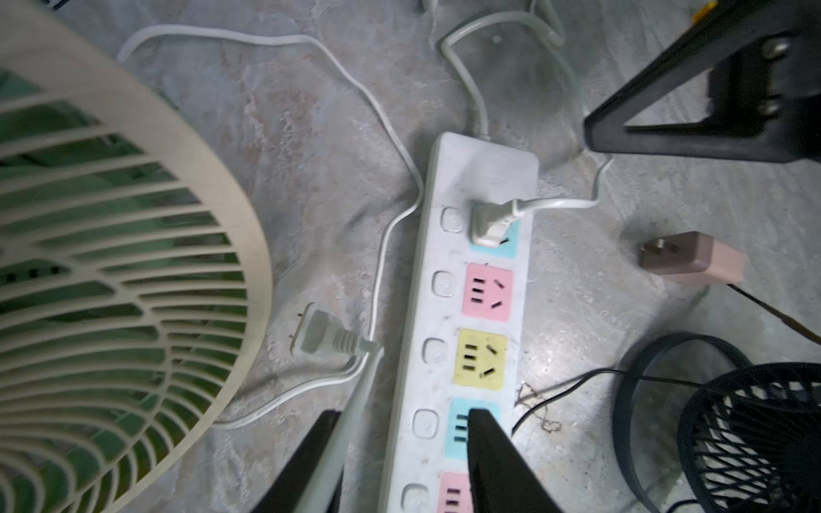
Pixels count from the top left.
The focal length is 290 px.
Operator: If we want the gripper closer to the power strip seen at (484, 169), do we nudge it right or left?
Robot: Right.
Operator: gripper right or left of the cream-grilled fan seen at (112, 266)?
Robot: Right.
Operator: To reach the power strip seen at (484, 169) in this image, which way should the cream-grilled fan seen at (112, 266) go vertically?
Robot: Up.
Operator: Measured from the camera, is the power strip seen at (484, 169) closer or farther than the cream-grilled fan seen at (112, 266)?
Robot: Farther.
